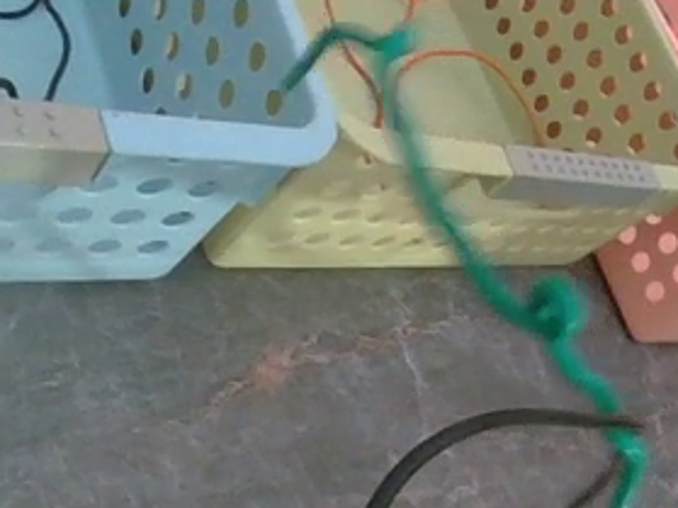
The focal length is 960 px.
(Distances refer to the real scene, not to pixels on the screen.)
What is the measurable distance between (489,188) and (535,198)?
0.025 meters

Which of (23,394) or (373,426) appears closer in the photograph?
(23,394)

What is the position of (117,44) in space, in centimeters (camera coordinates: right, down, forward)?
(-7.0, -6.6, 31.2)

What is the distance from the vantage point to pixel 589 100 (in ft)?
1.394

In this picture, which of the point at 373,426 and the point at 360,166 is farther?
the point at 373,426

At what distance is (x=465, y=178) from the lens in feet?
0.914

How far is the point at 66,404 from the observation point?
25.2cm

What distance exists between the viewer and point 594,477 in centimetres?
36.3

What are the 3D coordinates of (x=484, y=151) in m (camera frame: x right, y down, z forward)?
(0.042, -0.028, 0.278)

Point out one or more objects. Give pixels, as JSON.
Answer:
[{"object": "thin green cable", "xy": [552, 307]}]

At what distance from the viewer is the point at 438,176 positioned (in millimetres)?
274

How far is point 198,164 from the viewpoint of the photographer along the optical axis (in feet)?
0.691

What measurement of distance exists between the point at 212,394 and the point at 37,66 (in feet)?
0.382

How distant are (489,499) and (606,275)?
0.491ft

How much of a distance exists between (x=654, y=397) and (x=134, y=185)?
27.5 centimetres

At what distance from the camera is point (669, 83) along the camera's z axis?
39.9cm

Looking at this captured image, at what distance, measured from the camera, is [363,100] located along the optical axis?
399 millimetres

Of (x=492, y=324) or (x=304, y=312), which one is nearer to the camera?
(x=304, y=312)
